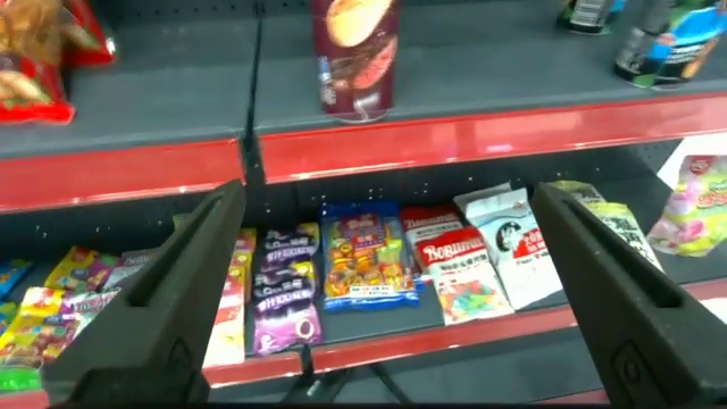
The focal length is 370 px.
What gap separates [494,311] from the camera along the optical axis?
64.8cm

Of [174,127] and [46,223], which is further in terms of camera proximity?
[46,223]

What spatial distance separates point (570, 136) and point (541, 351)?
0.854m

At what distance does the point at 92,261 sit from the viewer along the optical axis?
0.721 metres

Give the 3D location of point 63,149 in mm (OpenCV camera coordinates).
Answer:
(-243, -51, 299)

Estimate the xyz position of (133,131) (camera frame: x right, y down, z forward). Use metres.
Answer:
(-0.196, -0.069, 0.315)

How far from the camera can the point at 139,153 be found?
0.986 ft

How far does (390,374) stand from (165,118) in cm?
85.4

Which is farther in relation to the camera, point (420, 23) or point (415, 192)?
point (415, 192)

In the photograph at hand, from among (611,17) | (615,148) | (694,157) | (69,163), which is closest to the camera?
(69,163)

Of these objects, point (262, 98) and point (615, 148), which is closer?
point (262, 98)

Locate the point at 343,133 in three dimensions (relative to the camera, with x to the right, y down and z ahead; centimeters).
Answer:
(-1.7, -6.6, 31.2)

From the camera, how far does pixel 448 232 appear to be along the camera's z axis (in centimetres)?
72.6

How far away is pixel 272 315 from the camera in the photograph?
632 millimetres

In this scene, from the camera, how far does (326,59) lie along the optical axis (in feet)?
0.927

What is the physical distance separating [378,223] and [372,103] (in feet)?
1.493

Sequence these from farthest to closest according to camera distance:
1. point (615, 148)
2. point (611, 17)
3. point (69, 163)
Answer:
point (615, 148), point (611, 17), point (69, 163)

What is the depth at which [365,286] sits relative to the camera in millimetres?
650

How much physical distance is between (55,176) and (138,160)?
2.64 inches

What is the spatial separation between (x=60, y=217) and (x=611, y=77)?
90.7 cm

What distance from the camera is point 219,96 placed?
1.178ft

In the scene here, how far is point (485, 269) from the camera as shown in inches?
26.55

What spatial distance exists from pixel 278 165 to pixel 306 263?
40.5 cm
